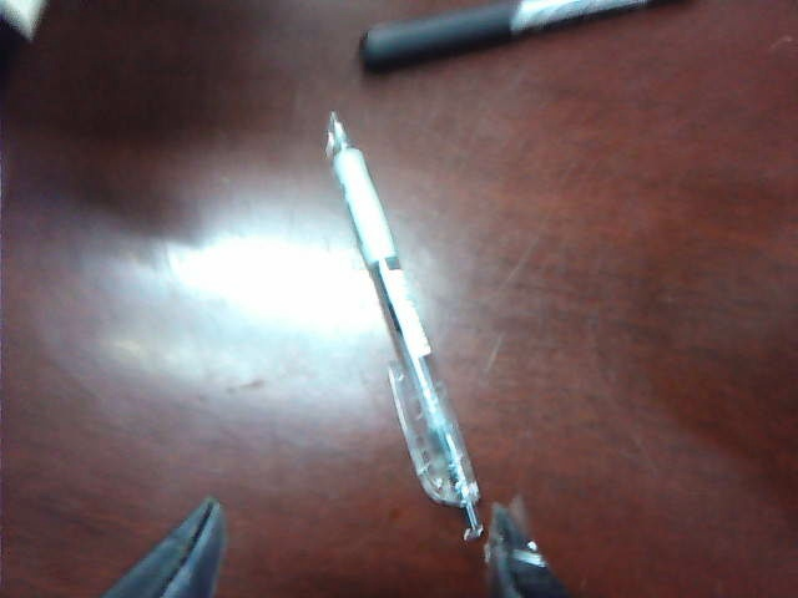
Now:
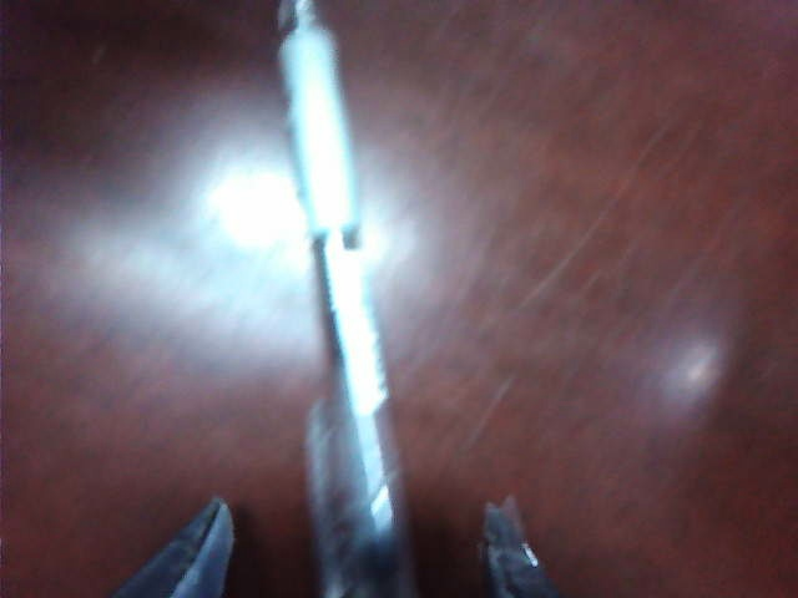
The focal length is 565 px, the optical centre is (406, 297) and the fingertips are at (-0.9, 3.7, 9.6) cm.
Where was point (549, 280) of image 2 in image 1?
[517, 269]
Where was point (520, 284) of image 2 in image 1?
[499, 274]
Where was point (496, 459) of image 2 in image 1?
[504, 378]
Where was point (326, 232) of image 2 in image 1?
[377, 262]
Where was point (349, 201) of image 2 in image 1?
[388, 242]
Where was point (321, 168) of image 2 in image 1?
[369, 227]
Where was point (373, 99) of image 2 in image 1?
[390, 180]
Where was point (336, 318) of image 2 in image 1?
[392, 309]
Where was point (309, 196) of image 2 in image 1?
[364, 244]
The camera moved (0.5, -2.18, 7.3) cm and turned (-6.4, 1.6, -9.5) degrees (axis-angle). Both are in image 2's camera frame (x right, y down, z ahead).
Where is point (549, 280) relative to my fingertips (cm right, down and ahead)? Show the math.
In image 1: (517, 269)
Lens distortion: small
With the camera's turn undone = (517, 269) rotated by (6.4, -1.6, 9.5) degrees = (510, 223)
Parallax in y = 223 − 280 = -57 px
Pixels from centre = 223 − 297 = -74 px
Depth = (focal length × move down − pixels from centre × move ahead) ÷ parallax = (565 × (-2.18) − (-74) × 7.3) ÷ (-57) = (-1231.7 − (-540.2)) ÷ (-57) = -691.5 ÷ (-57) = 12.1 cm
Right of the camera = (x − centre x) × depth ÷ focal length = (549 − 406) × 12.1 ÷ 565 = 3.1 cm
Down from the camera = (y − centre y) × depth ÷ focal length = (280 − 297) × 12.1 ÷ 565 = -0.4 cm
From the fingertips = (right, down, depth) − fingertips = (3.1, -0.4, 12.1) − (-0.9, 3.7, 9.6) = (4.0, -4.1, 2.5) cm
Would closing now pinch that exact spot? no
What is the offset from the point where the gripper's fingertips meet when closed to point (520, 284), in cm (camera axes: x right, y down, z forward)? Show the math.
In image 1: (499, 274)
Lens distortion: small
With the camera's turn undone = (499, 274) rotated by (6.4, -1.6, 9.5) degrees = (491, 225)
Parallax in y = 225 − 284 = -59 px
Pixels from centre = 225 − 297 = -72 px
Depth = (focal length × move down − pixels from centre × move ahead) ÷ parallax = (565 × (-2.18) − (-72) × 7.3) ÷ (-59) = (-1231.7 − (-525.6)) ÷ (-59) = -706.1 ÷ (-59) = 12.0 cm
Right of the camera = (x − centre x) × depth ÷ focal length = (520 − 406) × 12.0 ÷ 565 = 2.4 cm
Down from the camera = (y − centre y) × depth ÷ focal length = (284 − 297) × 12.0 ÷ 565 = -0.3 cm
From the fingertips = (right, down, depth) − fingertips = (2.4, -0.3, 12.0) − (-0.9, 3.7, 9.6) = (3.3, -4.0, 2.4) cm
Would closing now pinch that exact spot? no
